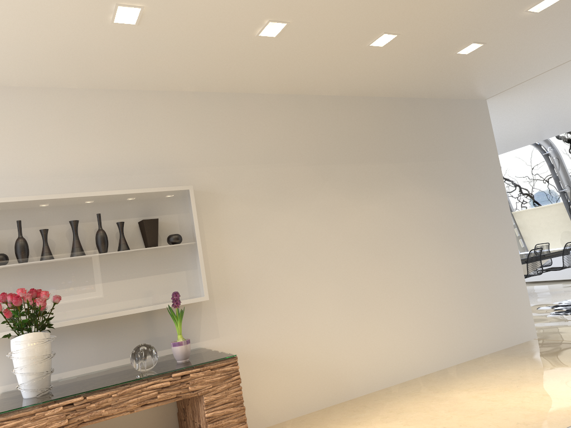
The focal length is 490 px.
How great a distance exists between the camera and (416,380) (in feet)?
15.7

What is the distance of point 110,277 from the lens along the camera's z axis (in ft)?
11.7

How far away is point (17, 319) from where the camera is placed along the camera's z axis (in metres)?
2.93

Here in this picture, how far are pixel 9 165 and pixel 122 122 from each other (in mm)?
880

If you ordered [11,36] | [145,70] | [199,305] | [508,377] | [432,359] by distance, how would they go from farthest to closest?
[432,359] → [508,377] → [199,305] → [145,70] → [11,36]

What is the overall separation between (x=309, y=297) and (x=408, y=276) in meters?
1.18

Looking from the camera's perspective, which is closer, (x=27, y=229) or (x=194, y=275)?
(x=27, y=229)

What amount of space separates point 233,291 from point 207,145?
1.27 m

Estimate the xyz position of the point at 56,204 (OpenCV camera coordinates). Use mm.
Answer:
(-1617, -65, 3485)

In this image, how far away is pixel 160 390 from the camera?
3.01 metres

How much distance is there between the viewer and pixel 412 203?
5228mm

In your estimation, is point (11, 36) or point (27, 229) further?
point (27, 229)

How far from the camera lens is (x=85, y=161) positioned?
12.4ft

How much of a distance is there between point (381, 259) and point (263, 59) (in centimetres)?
226

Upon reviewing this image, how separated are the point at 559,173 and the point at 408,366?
25.1 ft

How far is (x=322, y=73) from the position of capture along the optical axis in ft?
14.3

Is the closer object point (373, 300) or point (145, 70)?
point (145, 70)

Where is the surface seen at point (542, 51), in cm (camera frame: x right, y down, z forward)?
(245, -155, 472)

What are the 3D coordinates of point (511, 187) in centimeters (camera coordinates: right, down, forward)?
(542, -63, 1185)

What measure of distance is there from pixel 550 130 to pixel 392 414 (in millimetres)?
6869

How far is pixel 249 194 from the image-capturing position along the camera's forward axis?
4.38m

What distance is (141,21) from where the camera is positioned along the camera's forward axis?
3.05m

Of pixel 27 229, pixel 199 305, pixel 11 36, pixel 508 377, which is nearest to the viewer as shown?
pixel 11 36
